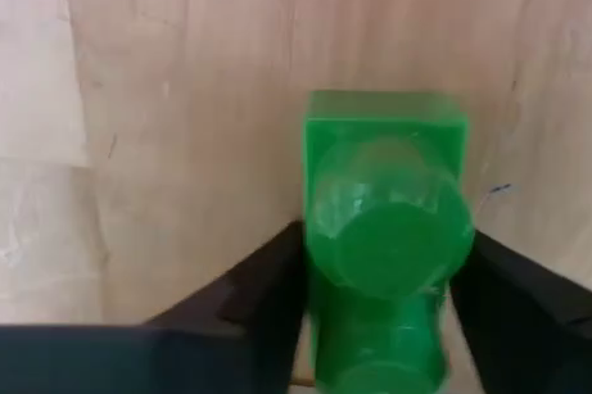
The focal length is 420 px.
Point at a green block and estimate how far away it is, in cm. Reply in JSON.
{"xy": [383, 194], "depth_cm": 7.0}
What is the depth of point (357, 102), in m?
0.089
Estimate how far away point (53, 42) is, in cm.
9.0
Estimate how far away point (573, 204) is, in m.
0.106
